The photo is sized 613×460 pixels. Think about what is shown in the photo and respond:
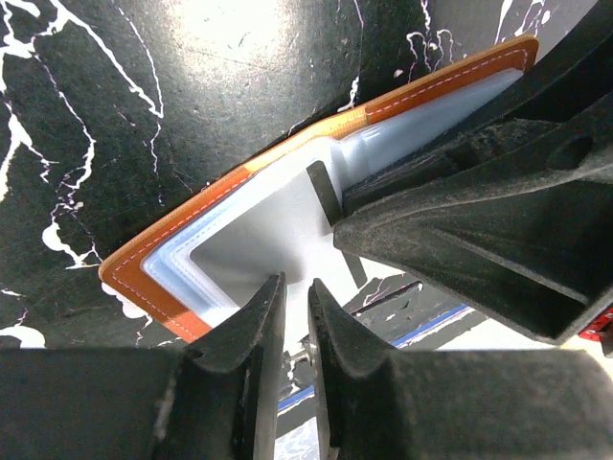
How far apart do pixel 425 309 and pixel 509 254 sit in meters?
0.180

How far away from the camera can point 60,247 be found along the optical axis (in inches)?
4.31

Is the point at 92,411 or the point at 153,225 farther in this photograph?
the point at 153,225

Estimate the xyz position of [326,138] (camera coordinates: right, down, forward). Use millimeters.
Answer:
(9, -31, 124)

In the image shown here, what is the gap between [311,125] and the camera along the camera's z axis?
125 millimetres

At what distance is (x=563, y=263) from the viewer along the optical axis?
106mm

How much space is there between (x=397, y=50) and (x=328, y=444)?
4.58 inches

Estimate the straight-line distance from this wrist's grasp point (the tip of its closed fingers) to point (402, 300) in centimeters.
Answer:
12.6

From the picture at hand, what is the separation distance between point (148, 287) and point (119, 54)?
0.075 m

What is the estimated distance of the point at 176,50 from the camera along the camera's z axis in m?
0.092

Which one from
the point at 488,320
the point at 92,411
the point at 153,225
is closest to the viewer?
the point at 92,411

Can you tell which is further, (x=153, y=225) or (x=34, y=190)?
(x=153, y=225)

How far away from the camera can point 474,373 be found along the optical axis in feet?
0.107

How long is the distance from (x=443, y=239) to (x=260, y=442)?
8.2cm

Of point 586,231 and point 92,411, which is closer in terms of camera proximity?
point 92,411

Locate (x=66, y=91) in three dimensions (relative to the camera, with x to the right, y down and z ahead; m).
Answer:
(-0.054, -0.033, 0.086)

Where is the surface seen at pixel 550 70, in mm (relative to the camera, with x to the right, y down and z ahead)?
(70, -45, 103)

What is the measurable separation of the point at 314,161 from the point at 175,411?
101 mm

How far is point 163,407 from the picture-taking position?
3.2 centimetres

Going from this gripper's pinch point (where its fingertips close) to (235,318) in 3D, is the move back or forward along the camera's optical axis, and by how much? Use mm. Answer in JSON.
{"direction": "back", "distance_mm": 54}

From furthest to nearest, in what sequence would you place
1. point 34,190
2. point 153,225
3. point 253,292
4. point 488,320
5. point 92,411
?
point 488,320 → point 253,292 → point 153,225 → point 34,190 → point 92,411

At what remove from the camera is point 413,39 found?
12.3 cm

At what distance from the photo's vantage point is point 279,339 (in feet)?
0.395

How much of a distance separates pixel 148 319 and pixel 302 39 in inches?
4.45

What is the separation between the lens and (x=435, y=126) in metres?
0.127

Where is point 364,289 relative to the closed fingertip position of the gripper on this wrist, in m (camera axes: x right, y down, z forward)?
(0.038, 0.013, 0.061)

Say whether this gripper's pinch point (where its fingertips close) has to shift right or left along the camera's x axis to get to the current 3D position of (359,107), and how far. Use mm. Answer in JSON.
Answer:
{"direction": "right", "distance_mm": 21}
